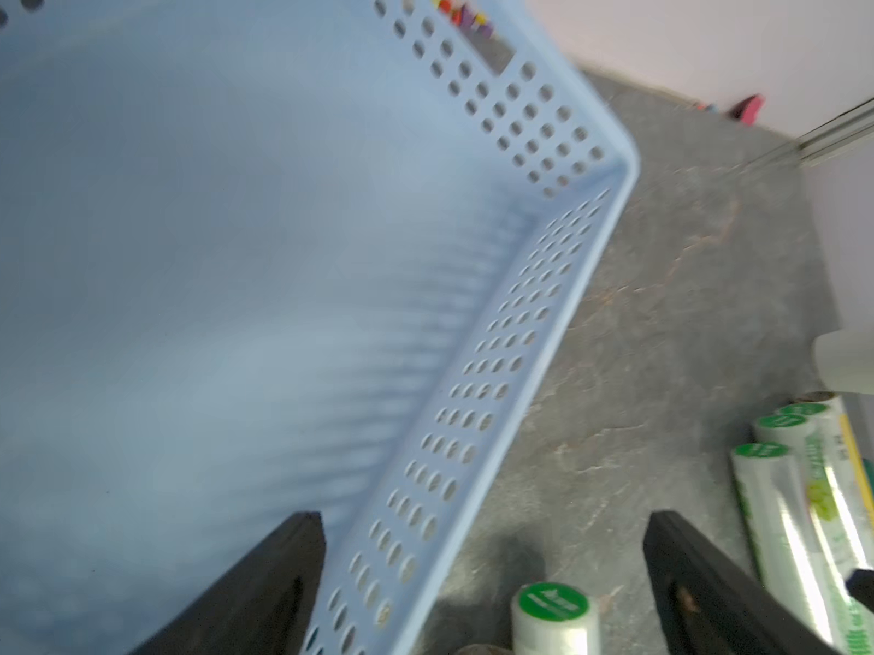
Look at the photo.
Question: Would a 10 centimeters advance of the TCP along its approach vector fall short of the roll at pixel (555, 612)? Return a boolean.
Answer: false

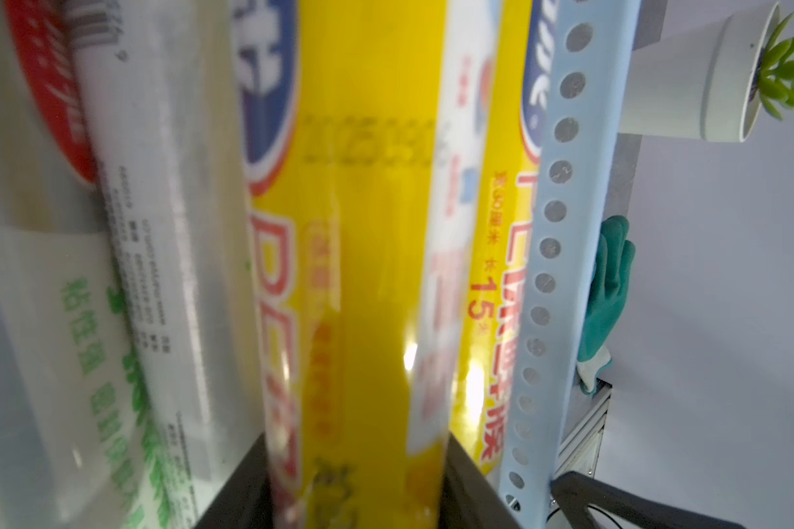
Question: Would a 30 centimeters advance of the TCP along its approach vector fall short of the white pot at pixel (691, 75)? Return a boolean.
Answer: false

